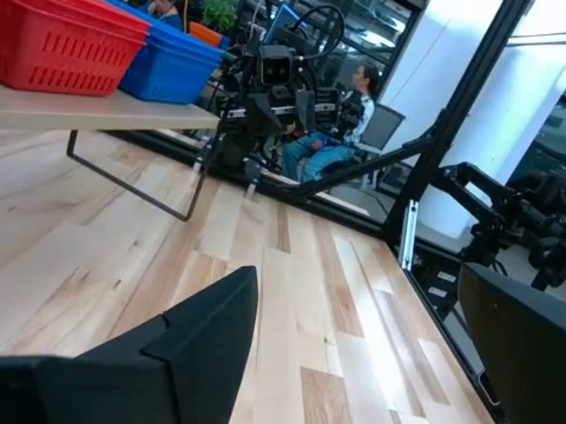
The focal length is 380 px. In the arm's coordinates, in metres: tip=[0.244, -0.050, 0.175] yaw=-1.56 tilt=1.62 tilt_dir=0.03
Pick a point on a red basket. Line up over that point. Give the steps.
Red basket: at (43, 52)
Going straight down, the gripper lands: below the image
Error right in the image ≈ -0.221 m
Error up in the image ≈ 0.186 m
Image right, in the arm's axes = (cos(yaw), sin(yaw)) = (cos(-1.56), sin(-1.56)) = (0.011, -1.000)
Image up, in the arm's axes = (-sin(yaw), cos(yaw)) = (1.000, 0.011)
Move = error right * image right + error up * image up = -0.221 * (0.011, -1.000) + 0.186 * (1.000, 0.011) = (0.184, 0.223) m
New position = tip + move = (0.244, -0.050) + (0.184, 0.223) = (0.428, 0.173) m
Length of the move = sqrt(0.184^2 + 0.223^2) = 0.289 m
Already lined up (within 0.02 m)? 0.289 >= 0.02, so no
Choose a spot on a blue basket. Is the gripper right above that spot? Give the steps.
Blue basket: at (173, 64)
Going straight down, the gripper lands: below the image
Error right in the image ≈ -0.190 m
Error up in the image ≈ 0.334 m
Image right, in the arm's axes = (cos(yaw), sin(yaw)) = (cos(-1.56), sin(-1.56)) = (0.011, -1.000)
Image up, in the arm's axes = (-sin(yaw), cos(yaw)) = (1.000, 0.011)
Move = error right * image right + error up * image up = -0.190 * (0.011, -1.000) + 0.334 * (1.000, 0.011) = (0.332, 0.194) m
New position = tip + move = (0.244, -0.050) + (0.332, 0.194) = (0.576, 0.144) m
Length of the move = sqrt(0.332^2 + 0.194^2) = 0.385 m
Lined up (within 0.02 m)? 0.385 >= 0.02, so no
